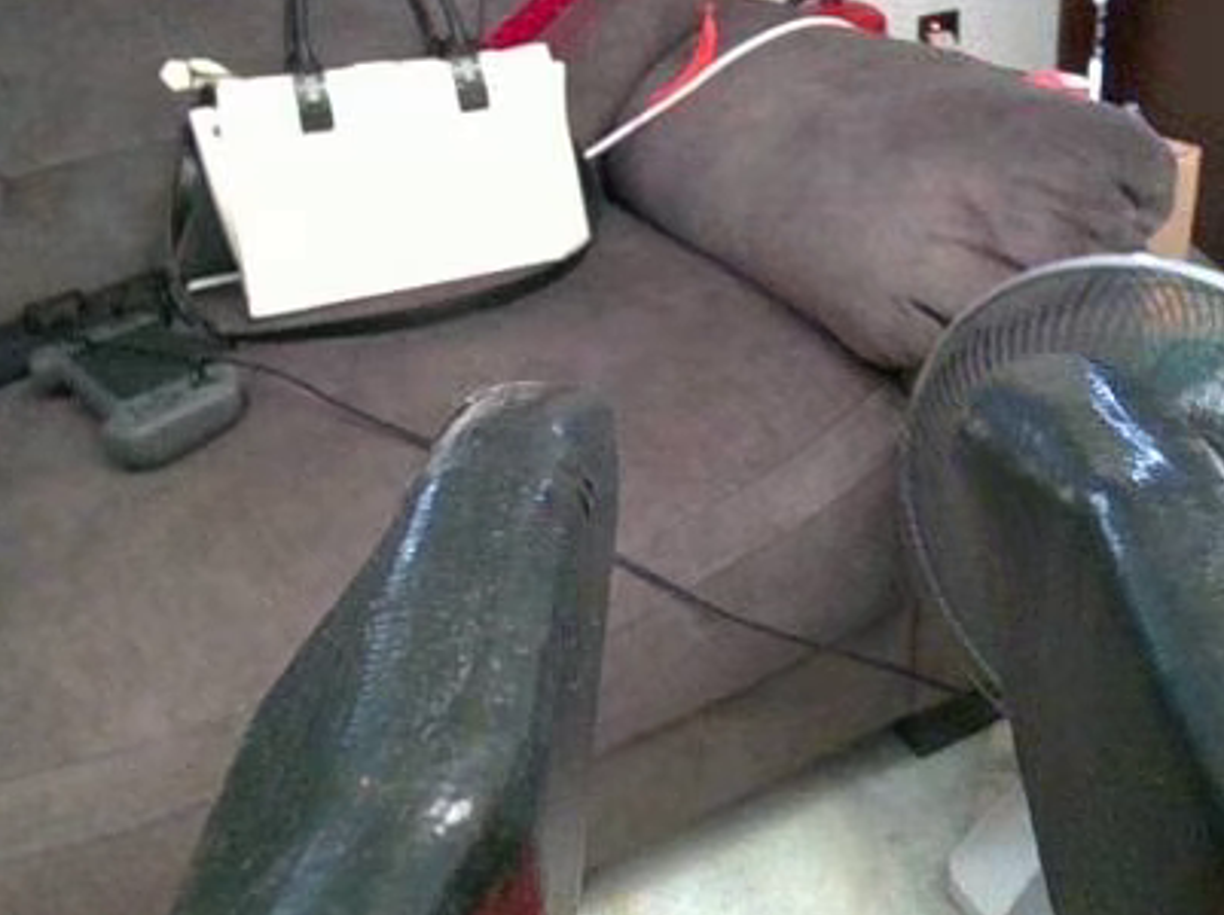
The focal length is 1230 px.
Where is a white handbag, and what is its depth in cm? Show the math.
Location: (364, 181)
Opposite edges: (197, 143), (564, 82)
Size in pixels = √((564 − 197)² + (143 − 82)²) = 372 px
Real size ≈ 28.7 cm
Distance = focal length × real size / size in pixels = 1230 × 28.7 / 372 = 94.9 cm
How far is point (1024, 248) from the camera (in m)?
0.808
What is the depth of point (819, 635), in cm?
85.6
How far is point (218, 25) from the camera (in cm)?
102.0
